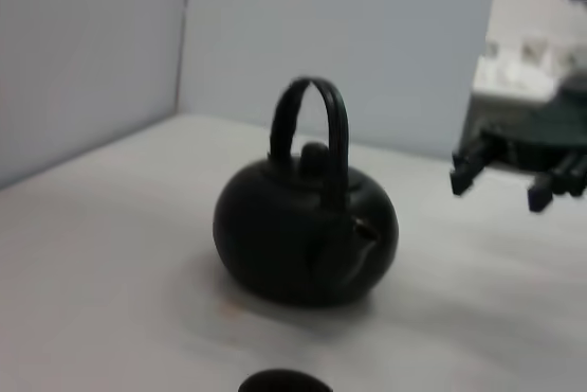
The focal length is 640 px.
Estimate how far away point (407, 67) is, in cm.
84.9
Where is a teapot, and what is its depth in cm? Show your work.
Location: (306, 228)
Endpoints: (253, 163), (395, 252)
Span in pixels = sqrt((395 - 253)**2 + (252 - 163)**2) = 168 px
True span ~ 11.6 cm
Depth = focal length * true span / span in pixels = 640 * 11.6 / 168 = 44.2 cm
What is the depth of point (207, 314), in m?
0.432
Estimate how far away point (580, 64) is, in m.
2.137
